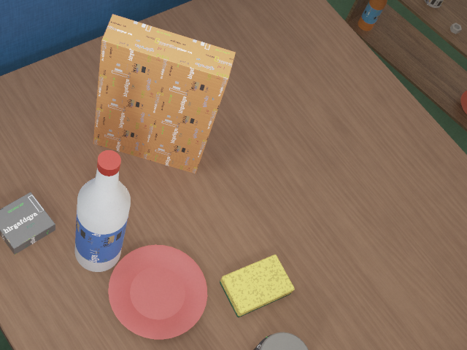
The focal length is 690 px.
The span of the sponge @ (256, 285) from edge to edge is 2.9 inches.
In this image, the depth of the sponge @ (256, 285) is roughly 45.6 inches.
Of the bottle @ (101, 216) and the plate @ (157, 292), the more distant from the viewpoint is the plate.
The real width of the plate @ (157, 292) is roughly 6.3 inches.
